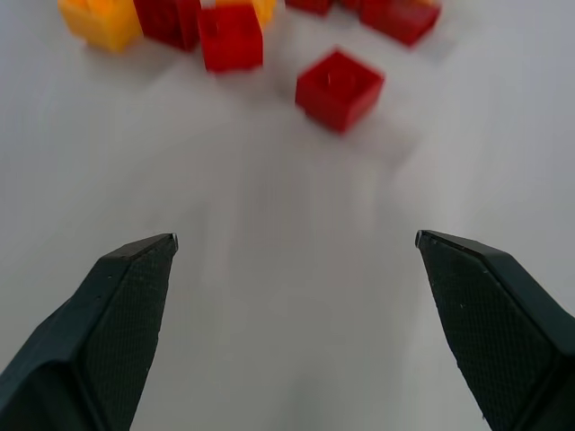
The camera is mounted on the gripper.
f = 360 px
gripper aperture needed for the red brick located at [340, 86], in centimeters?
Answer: 4.0 cm.
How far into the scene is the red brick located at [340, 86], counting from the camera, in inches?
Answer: 7.2 in.
